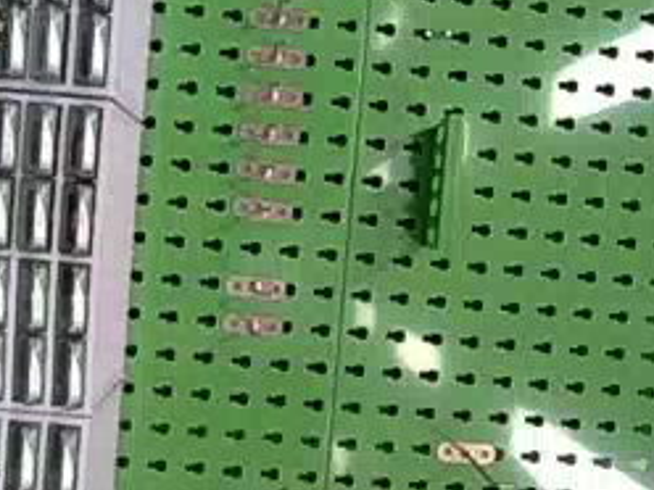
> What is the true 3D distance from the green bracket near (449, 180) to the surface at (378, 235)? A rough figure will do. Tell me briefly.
Approximately 5 inches.
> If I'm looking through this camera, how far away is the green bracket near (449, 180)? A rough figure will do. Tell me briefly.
About 27 inches from the camera.
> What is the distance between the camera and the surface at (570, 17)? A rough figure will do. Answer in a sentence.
The depth is 31 inches.
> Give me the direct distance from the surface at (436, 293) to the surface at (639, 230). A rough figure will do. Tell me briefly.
Just about 11 inches.
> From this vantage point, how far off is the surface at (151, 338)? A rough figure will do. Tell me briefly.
29 inches.
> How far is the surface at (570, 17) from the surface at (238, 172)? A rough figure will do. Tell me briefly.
Roughly 19 inches.
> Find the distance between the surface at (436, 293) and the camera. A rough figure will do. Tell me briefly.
Maybe 30 inches.
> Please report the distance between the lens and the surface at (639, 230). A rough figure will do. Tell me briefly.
Around 31 inches.
